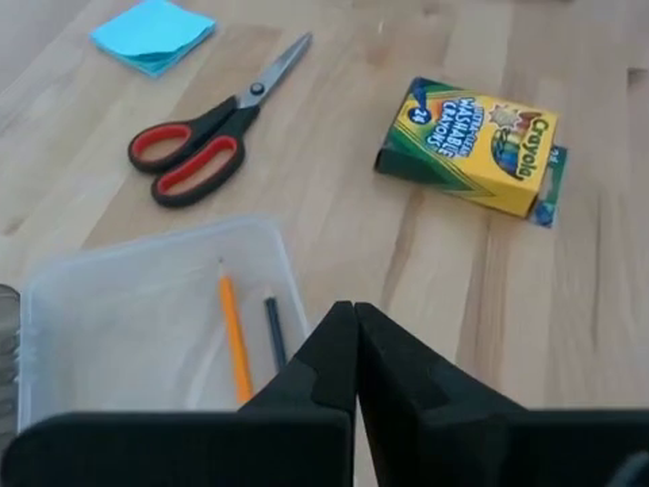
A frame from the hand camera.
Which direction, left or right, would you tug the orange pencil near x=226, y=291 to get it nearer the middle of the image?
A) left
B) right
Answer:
B) right
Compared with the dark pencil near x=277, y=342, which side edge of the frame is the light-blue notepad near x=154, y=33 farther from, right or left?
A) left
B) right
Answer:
B) right
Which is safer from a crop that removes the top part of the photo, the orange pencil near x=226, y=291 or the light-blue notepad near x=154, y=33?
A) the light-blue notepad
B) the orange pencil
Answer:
B) the orange pencil
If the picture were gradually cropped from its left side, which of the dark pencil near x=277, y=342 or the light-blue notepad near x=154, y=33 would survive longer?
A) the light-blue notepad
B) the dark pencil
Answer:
B) the dark pencil
